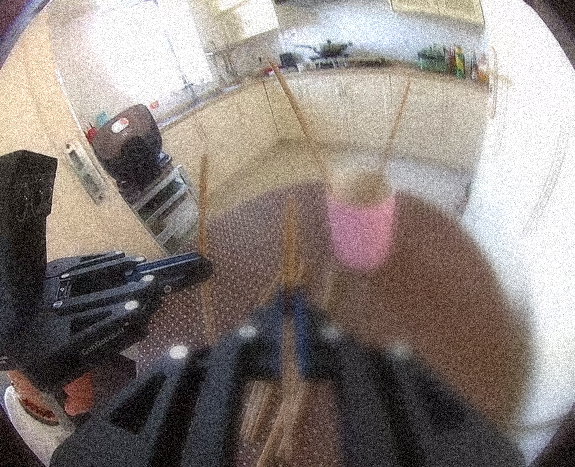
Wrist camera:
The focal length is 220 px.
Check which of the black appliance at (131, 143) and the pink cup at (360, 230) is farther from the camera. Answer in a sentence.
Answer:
Between the pink cup at (360, 230) and the black appliance at (131, 143), the one that lies farther from the camera is the black appliance.
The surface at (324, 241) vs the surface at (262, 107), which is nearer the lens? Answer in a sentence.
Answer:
Of the two, the surface at (324, 241) and the surface at (262, 107), the one nearest the camera is the surface at (324, 241).
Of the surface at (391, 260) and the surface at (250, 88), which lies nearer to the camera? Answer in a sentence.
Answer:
In this photo, of the surface at (391, 260) and the surface at (250, 88), the one closer to the camera is the surface at (391, 260).
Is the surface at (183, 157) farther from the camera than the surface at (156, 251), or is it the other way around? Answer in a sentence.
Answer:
Comparing how far the surface at (183, 157) and the surface at (156, 251) are from the camera, the farther is the surface at (183, 157).
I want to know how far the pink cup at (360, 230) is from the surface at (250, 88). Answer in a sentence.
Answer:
As the crow flies, the pink cup at (360, 230) to the surface at (250, 88) is 196 centimeters.
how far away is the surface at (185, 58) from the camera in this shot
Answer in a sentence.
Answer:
The depth of the surface at (185, 58) is 153 centimeters.
